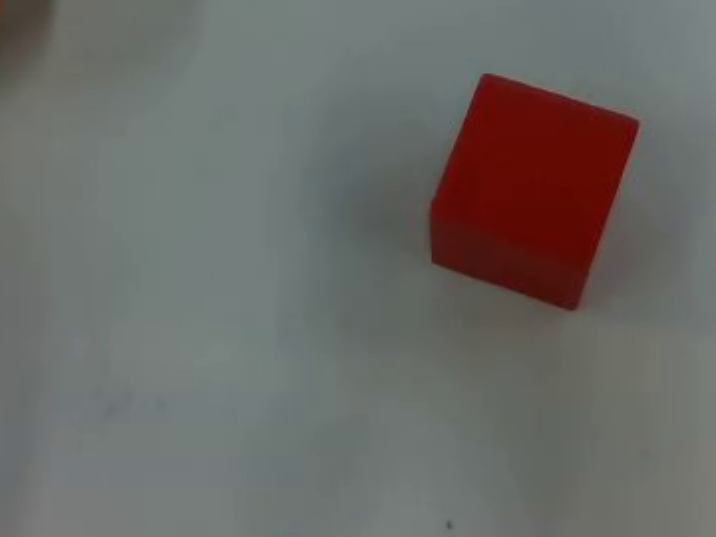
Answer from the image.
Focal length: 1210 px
Going straight from the surface at (516, 530) to the surface at (2, 8) covers 25 centimetres.
The surface at (178, 60) sits 42 centimetres from the camera.
From the viewpoint of this photo, the surface at (235, 138) is 41 centimetres away.
The distance from the camera to the surface at (468, 130) is 35 centimetres.
As the crow flies, the surface at (376, 289) to the surface at (235, 138) is 7 centimetres.
The camera sees the surface at (374, 160) at a depth of 40 centimetres.
